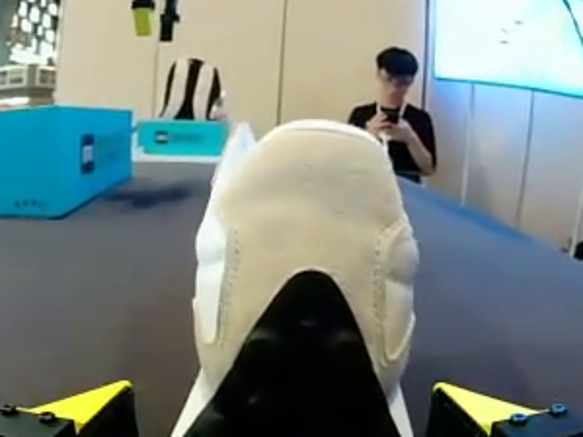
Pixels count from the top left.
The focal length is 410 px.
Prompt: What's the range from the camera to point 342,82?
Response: 224.8 cm

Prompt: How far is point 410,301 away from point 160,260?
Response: 27.7 cm

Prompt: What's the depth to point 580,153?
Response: 226.6 cm

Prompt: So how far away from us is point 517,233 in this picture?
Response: 53.8 cm

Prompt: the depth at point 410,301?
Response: 12.1 cm

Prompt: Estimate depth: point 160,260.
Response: 35.2 cm

